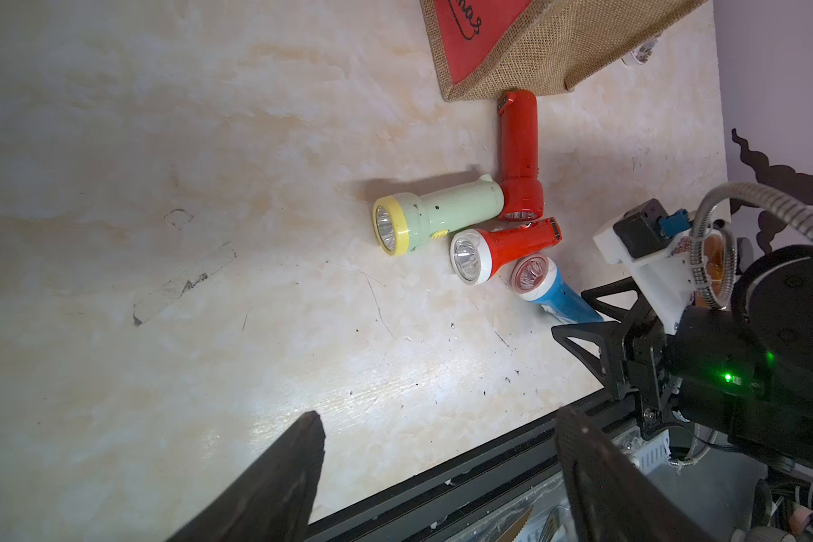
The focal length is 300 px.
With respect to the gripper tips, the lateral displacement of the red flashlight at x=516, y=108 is 79 mm right.
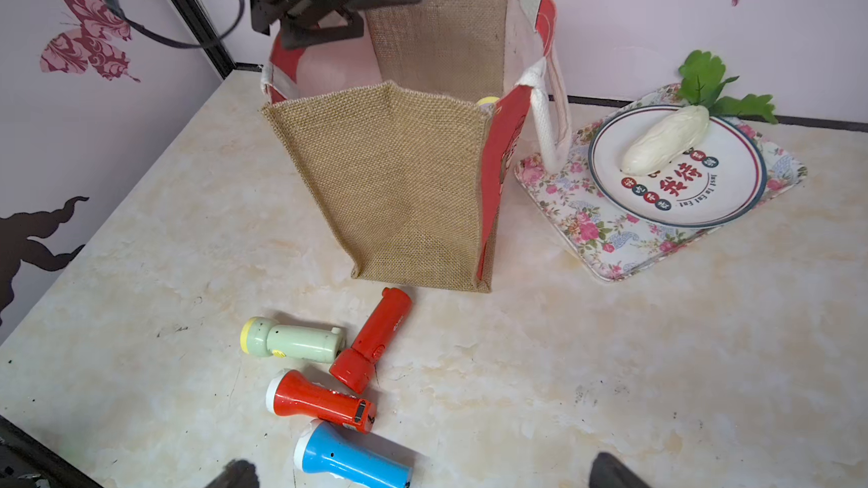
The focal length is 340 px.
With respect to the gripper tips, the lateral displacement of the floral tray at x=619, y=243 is 246 mm right.
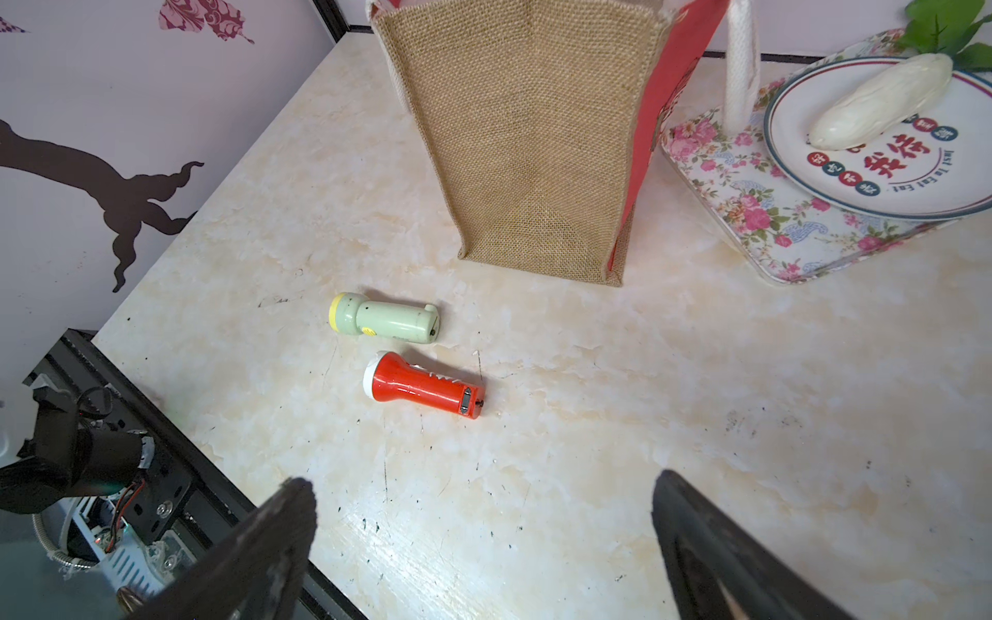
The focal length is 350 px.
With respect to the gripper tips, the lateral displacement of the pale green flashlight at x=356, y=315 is 143 mm left.
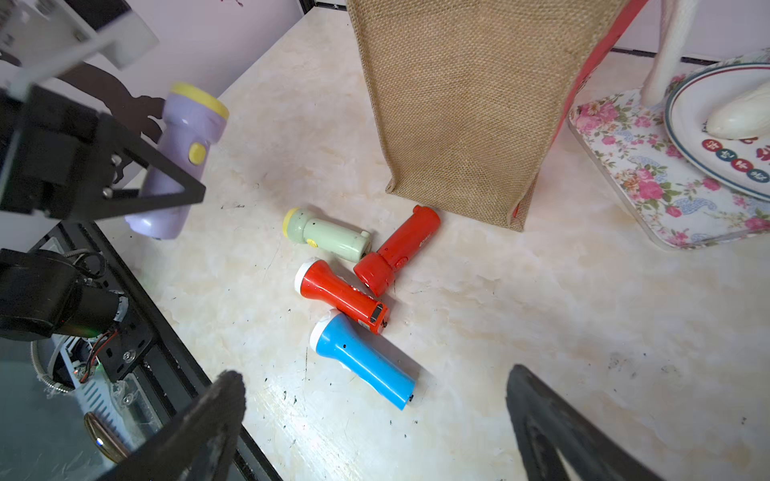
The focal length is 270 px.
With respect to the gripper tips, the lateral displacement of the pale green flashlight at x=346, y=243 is 39 mm left.
